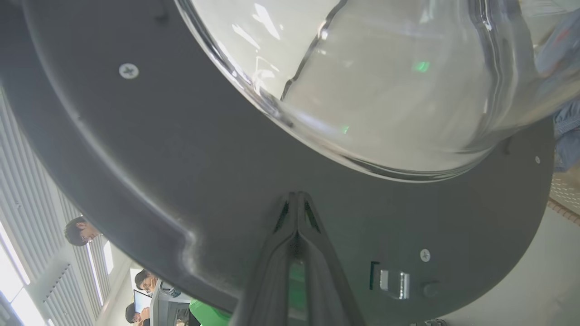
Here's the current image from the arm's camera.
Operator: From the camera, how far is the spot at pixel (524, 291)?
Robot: 37.4 centimetres
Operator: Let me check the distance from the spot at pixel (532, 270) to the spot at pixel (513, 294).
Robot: 5.7 centimetres
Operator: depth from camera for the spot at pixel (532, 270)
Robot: 37.1 centimetres
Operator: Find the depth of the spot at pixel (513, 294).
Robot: 38.8 centimetres
